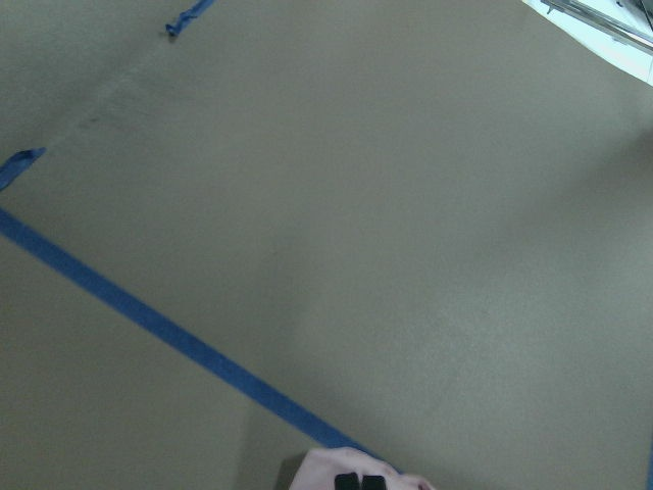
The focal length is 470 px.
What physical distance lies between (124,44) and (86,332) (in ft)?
0.515

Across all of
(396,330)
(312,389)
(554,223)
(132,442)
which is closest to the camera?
(132,442)

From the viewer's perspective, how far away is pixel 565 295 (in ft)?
0.917

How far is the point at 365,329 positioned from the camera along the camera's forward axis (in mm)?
232

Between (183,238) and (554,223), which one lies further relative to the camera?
(554,223)

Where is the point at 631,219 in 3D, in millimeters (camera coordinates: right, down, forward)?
(206, -19, 321)

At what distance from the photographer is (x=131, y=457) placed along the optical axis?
7.21 inches

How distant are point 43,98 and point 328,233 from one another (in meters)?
0.154

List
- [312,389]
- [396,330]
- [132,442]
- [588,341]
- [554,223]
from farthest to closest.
1. [554,223]
2. [588,341]
3. [396,330]
4. [312,389]
5. [132,442]

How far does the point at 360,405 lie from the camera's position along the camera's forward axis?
0.216m

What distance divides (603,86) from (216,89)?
0.991ft

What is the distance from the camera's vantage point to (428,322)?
245 millimetres

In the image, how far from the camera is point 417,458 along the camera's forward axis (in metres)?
0.216

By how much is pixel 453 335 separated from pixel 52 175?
0.209m

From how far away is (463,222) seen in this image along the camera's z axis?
27.8 centimetres

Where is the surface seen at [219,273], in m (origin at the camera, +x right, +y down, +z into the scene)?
(-0.050, 0.012, 0.222)

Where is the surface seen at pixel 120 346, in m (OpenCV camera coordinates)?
(-0.086, 0.041, 0.198)

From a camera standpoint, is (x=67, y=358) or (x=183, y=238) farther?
(x=183, y=238)

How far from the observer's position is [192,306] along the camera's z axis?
212 millimetres

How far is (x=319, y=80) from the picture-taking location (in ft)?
0.942

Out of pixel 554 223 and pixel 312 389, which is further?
pixel 554 223

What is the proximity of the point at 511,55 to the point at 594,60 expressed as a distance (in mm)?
84

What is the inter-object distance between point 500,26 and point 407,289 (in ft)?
0.788
